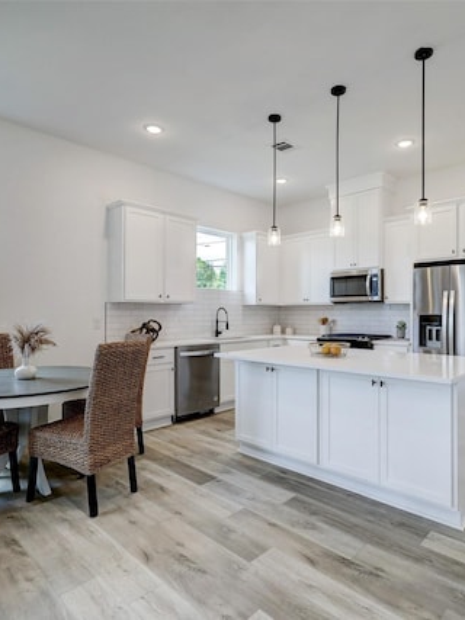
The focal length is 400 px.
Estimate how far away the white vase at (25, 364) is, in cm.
282.6
